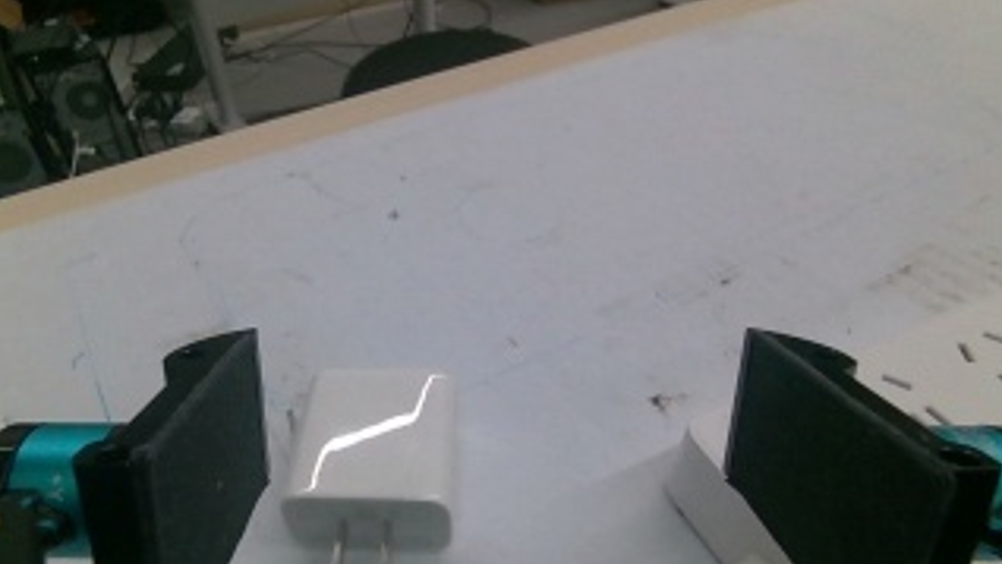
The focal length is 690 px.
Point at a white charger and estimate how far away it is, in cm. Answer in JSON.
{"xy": [373, 458], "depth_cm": 19.2}
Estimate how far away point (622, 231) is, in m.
0.307
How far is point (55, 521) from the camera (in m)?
0.074
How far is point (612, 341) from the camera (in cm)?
25.9
